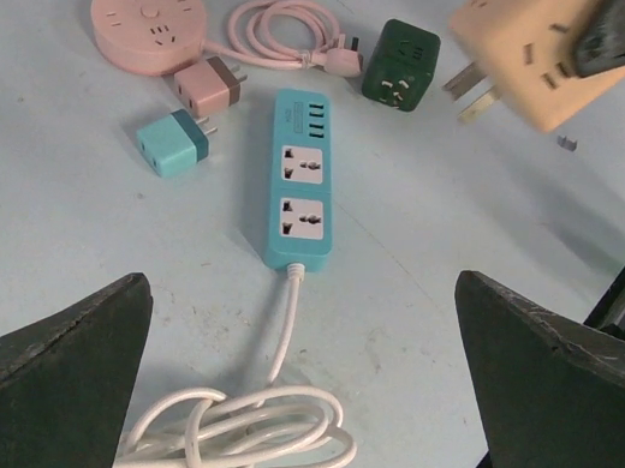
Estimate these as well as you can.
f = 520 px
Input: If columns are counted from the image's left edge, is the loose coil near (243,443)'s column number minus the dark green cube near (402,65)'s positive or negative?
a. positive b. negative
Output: b
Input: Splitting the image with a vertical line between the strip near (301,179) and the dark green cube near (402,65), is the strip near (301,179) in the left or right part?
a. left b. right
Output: a
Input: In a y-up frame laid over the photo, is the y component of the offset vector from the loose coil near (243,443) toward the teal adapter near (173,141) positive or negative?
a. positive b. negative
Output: a
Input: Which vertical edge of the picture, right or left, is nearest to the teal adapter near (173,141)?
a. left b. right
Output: a
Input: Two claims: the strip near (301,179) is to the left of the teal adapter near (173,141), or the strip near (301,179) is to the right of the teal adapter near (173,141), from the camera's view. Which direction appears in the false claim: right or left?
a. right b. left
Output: b
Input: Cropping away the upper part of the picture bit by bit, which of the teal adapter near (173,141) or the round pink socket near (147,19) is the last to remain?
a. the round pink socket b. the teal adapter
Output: b
